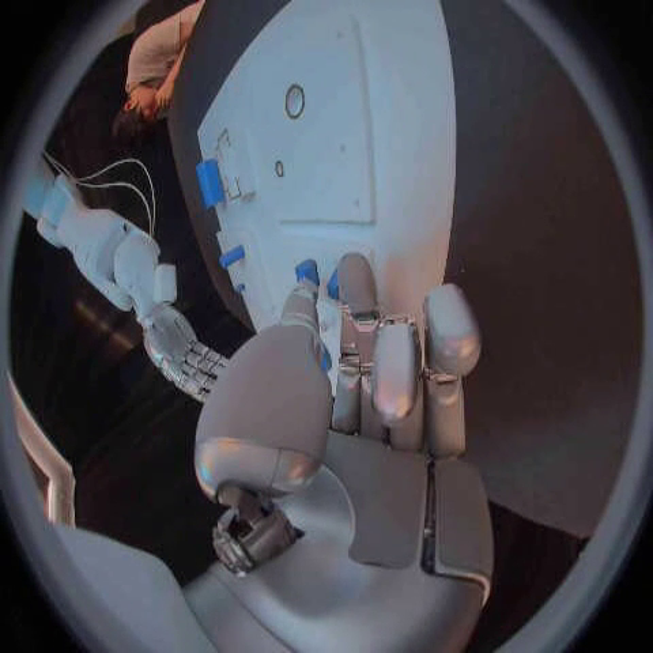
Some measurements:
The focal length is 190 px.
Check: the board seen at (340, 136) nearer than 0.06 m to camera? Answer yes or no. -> no
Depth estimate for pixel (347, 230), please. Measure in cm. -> 13.6
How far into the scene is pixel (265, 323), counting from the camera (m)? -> 0.328
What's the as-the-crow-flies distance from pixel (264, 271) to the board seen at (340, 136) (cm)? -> 17.9
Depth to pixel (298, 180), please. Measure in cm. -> 13.7
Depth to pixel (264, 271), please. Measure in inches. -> 9.6
